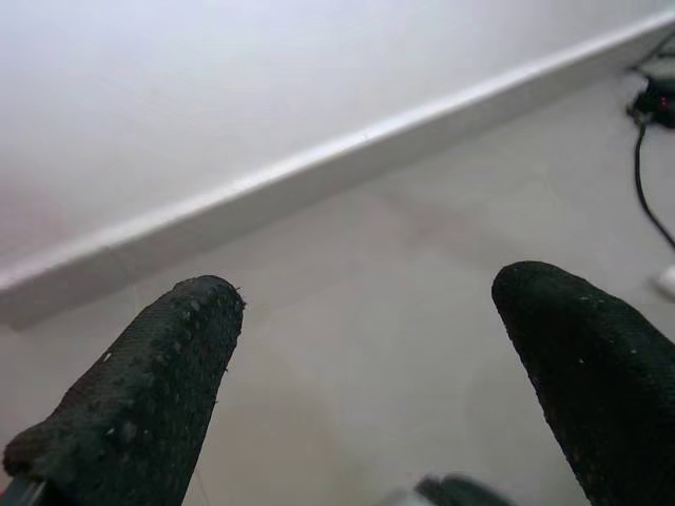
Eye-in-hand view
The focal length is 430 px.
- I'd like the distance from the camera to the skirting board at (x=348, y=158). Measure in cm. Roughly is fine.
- 72 centimeters
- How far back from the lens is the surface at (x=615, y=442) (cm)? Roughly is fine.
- 6 centimeters
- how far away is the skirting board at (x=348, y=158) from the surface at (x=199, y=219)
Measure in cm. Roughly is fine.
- 26 centimeters
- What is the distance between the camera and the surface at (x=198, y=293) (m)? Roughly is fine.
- 0.08 meters
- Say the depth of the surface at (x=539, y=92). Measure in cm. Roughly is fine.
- 86 centimeters
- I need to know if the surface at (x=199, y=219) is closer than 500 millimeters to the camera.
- No
